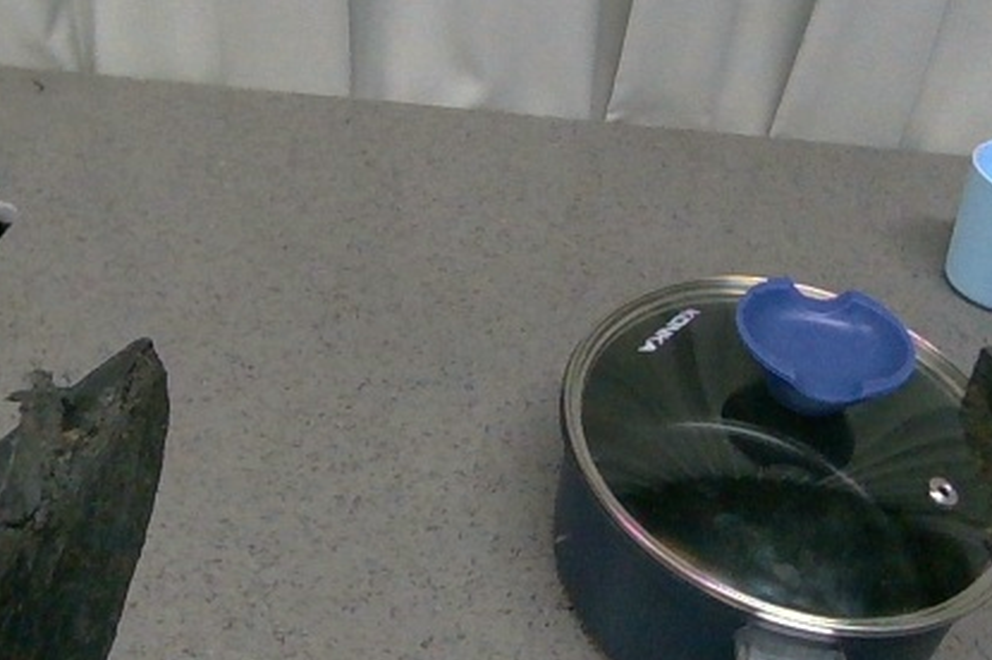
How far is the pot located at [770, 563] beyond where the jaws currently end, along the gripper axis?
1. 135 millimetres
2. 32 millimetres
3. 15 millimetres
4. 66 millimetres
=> 1
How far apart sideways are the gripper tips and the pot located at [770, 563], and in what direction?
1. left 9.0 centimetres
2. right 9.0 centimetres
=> 2
